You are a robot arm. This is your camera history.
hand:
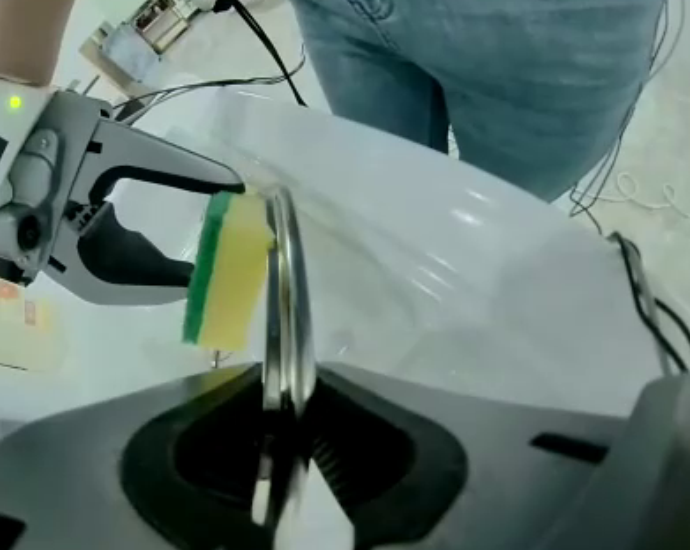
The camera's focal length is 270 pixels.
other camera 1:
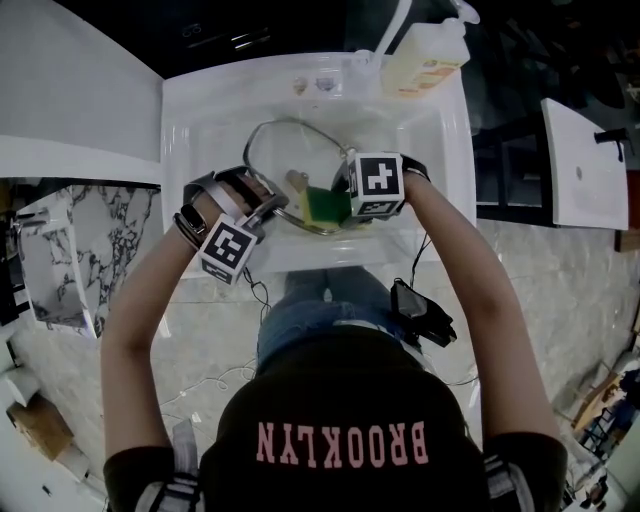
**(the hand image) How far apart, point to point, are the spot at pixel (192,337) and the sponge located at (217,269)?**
About 4.3 cm

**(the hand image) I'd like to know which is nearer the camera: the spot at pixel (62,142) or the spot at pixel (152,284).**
The spot at pixel (62,142)

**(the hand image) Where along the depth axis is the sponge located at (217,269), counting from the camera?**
About 11.2 cm

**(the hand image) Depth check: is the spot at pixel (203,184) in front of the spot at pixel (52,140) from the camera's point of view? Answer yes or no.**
No

